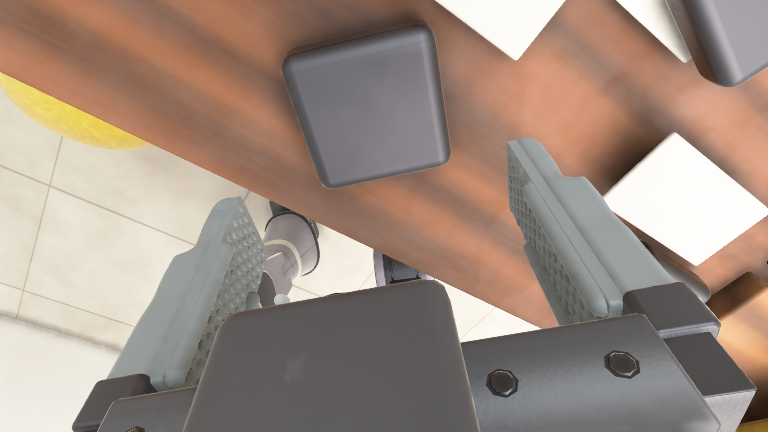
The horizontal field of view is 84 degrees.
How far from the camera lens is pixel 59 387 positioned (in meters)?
1.345

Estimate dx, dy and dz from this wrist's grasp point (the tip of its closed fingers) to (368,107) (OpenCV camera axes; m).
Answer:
(-0.005, -0.047, 0.051)

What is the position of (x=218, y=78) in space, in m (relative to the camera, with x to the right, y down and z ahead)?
(-0.086, -0.072, 0.224)

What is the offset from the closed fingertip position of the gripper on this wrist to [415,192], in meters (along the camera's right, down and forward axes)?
(0.022, -0.009, 0.111)

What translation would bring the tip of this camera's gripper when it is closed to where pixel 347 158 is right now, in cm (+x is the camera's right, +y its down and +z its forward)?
(-1.7, -2.5, 6.6)

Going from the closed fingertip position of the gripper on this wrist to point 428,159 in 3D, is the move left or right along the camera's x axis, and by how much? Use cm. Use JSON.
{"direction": "right", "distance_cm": 2.6}

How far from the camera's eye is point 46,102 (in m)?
0.731

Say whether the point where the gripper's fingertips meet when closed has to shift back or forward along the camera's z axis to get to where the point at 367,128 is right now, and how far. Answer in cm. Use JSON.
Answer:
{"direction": "forward", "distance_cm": 5.7}

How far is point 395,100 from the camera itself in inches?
8.17

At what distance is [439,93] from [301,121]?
69 mm

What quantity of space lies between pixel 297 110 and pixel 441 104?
0.233 feet

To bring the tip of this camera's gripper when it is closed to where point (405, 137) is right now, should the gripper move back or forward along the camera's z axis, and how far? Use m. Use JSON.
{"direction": "forward", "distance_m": 0.061}

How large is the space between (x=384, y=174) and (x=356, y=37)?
0.230 feet

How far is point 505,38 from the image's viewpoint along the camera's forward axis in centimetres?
20.0

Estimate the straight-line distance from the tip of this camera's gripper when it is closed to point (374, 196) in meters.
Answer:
0.112

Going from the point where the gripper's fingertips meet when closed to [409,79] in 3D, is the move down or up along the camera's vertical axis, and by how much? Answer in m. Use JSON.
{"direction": "up", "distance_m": 0.059}

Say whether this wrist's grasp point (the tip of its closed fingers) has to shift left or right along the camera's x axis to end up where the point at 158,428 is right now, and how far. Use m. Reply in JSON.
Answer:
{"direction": "left", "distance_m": 0.035}

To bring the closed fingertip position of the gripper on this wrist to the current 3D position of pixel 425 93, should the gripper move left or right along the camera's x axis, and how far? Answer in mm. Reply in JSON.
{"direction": "right", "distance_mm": 22}

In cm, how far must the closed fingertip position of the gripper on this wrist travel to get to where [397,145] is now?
7.1

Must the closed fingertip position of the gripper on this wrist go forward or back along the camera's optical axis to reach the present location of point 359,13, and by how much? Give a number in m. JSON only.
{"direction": "forward", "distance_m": 0.050}
